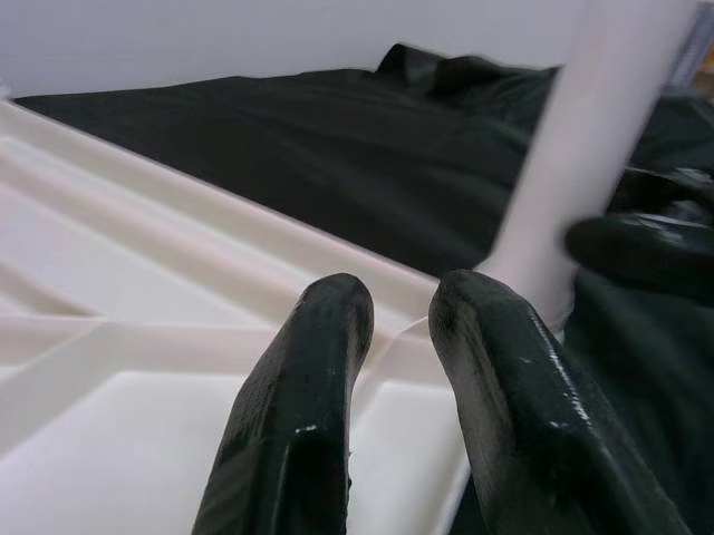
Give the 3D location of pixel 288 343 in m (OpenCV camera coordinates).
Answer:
(-0.011, 0.012, 0.069)

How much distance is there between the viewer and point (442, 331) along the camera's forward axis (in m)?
0.09

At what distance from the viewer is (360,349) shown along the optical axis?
0.08 metres

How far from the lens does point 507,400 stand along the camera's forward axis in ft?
0.20

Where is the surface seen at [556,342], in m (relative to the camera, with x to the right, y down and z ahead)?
(0.029, 0.011, 0.066)

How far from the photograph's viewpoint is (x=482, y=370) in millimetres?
68

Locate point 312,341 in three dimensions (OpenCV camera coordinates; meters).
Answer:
(-0.007, 0.011, 0.069)

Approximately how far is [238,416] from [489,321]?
39 millimetres

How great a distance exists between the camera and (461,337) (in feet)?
0.26

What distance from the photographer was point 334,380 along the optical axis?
63 mm

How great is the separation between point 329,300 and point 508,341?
0.102 ft

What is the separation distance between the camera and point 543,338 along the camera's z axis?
0.07m

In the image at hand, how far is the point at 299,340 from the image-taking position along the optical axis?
0.07 m

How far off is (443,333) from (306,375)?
0.116ft

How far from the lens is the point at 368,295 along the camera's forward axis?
0.09m

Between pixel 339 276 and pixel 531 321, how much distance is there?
3.8 centimetres

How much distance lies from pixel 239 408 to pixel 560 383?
0.144ft
